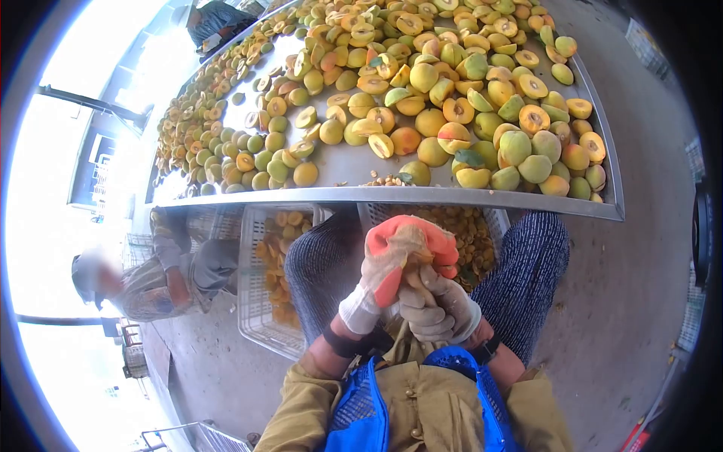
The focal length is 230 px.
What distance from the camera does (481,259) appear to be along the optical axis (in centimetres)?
66.1

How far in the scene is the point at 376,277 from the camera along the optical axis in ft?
0.886

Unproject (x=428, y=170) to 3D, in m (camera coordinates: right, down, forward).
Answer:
(0.126, -0.116, 0.398)

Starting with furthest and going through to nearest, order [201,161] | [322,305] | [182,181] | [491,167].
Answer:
[182,181] → [201,161] → [322,305] → [491,167]

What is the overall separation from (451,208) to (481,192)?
42.3 cm

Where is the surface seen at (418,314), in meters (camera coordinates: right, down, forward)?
(0.074, 0.100, 0.269)

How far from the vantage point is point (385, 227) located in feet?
0.921

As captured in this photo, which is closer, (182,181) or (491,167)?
(491,167)

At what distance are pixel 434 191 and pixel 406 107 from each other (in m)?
0.185

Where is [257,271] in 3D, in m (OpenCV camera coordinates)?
(-0.409, 0.148, 0.859)

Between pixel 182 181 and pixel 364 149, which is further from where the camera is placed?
pixel 182 181

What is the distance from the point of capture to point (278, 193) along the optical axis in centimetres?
52.0

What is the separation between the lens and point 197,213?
110.3 cm

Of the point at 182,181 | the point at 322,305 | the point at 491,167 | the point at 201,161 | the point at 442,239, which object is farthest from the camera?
the point at 182,181

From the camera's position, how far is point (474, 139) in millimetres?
376

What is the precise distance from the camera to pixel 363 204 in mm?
600

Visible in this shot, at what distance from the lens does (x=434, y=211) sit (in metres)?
0.729

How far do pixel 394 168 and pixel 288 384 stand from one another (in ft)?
1.422

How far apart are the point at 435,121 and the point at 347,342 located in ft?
1.328

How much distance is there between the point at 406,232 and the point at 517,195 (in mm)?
202

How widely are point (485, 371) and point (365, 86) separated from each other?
0.534 metres

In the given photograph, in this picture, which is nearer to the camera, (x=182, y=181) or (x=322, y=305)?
(x=322, y=305)

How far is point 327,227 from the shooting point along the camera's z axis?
0.503 meters
